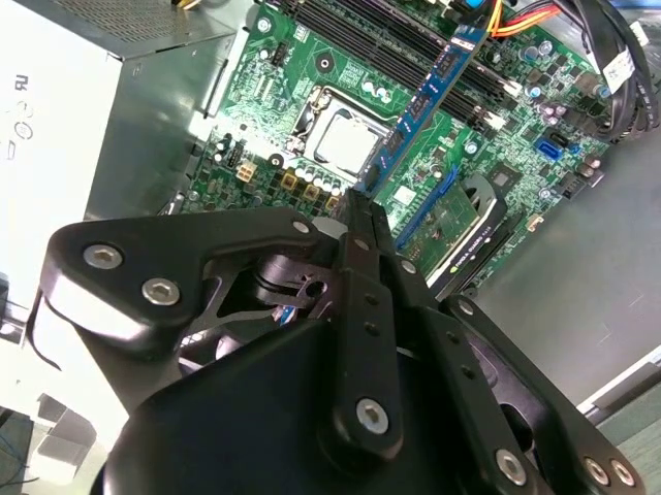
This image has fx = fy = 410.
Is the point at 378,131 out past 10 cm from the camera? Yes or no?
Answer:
yes
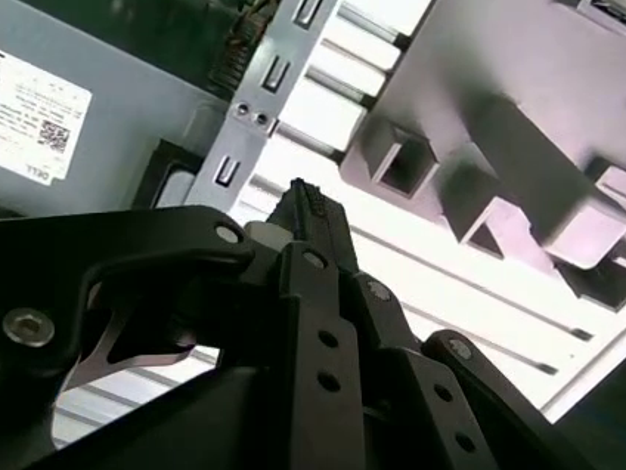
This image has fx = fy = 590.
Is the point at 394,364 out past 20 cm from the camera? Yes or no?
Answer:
no
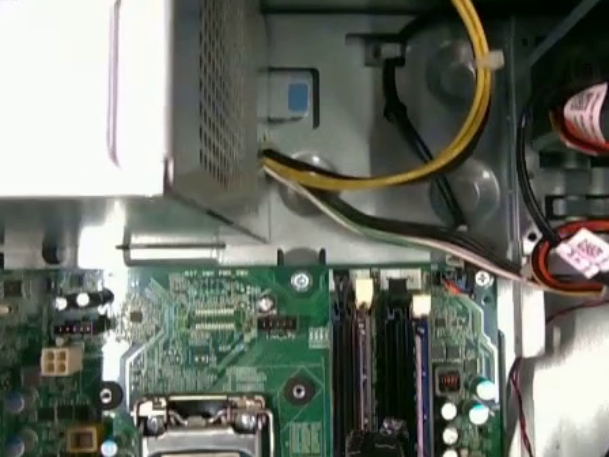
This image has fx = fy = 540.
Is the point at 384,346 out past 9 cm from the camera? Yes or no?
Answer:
yes
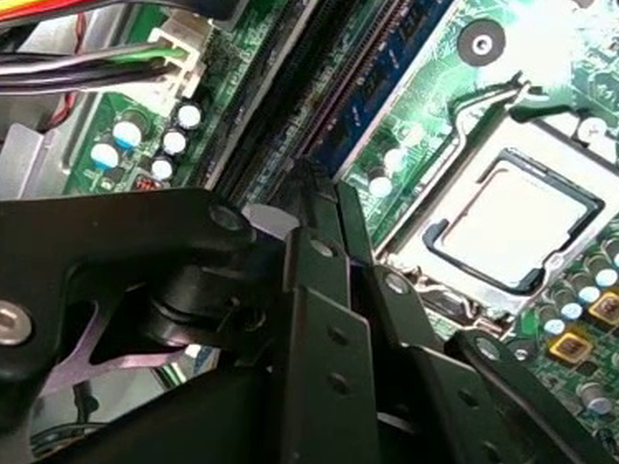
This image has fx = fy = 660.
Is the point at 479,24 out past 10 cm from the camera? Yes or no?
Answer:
yes
